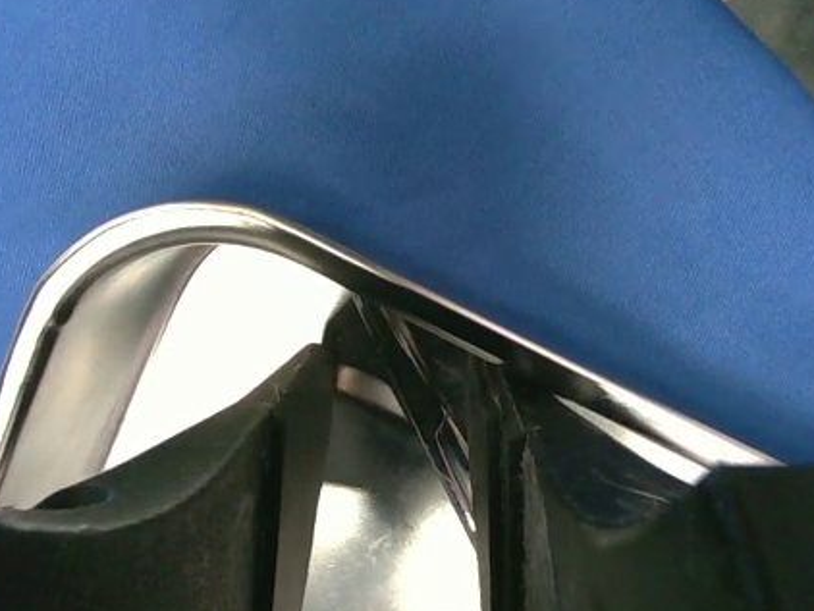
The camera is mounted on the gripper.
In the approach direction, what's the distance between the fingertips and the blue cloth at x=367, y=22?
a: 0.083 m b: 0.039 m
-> b
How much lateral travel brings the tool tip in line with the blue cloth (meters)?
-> 0.004 m left.
